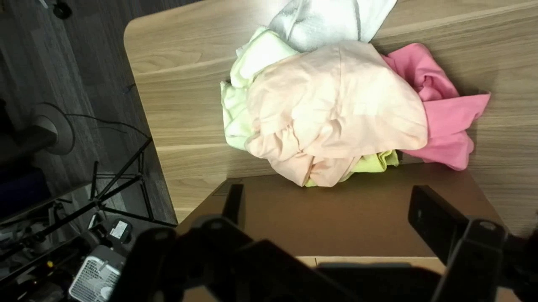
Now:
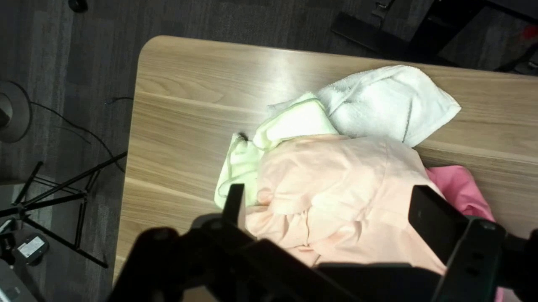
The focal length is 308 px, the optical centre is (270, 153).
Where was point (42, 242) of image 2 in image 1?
[125, 224]
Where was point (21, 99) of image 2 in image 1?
[57, 114]
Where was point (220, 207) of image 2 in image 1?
[233, 146]
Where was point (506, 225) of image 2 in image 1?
[469, 81]
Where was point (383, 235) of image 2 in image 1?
[359, 124]
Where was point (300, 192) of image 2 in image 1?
[278, 111]
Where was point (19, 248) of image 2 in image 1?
[111, 233]
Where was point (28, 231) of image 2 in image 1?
[112, 218]
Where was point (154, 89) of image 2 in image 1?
[147, 68]
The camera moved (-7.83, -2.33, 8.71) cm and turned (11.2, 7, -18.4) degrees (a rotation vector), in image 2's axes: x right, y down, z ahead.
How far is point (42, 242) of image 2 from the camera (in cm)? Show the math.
In image 1: (125, 224)
Lens distortion: small
Corrected for the turn = (125, 224) rotated by (-11.2, -7, 18.4) degrees = (39, 234)
Shift in y = 234 - 242 = -8 px, too small to triangulate
Depth by eye ~ 163.7 cm
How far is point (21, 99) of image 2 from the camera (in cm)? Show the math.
In image 1: (57, 114)
Lens distortion: small
Corrected for the turn = (57, 114) rotated by (-11.2, -7, 18.4) degrees = (20, 97)
Shift in y = 97 - 99 = -2 px, too small to triangulate
Depth by eye ~ 158.2 cm
